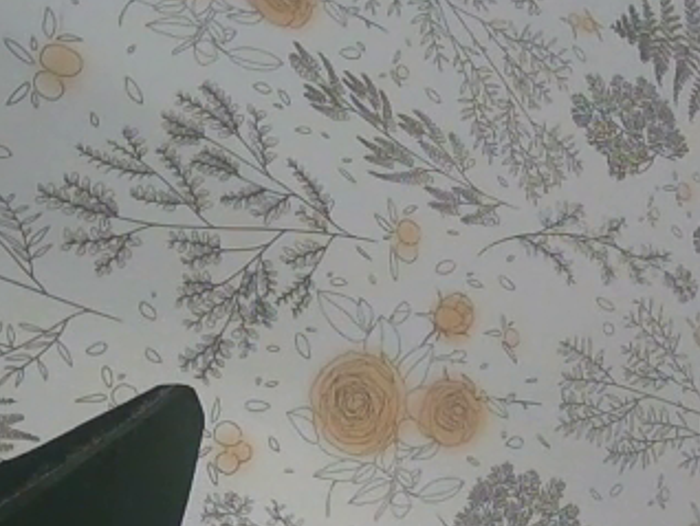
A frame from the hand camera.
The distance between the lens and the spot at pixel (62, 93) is 300 mm.
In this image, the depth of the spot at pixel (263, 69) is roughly 333 mm.
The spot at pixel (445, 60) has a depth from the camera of 370 mm.
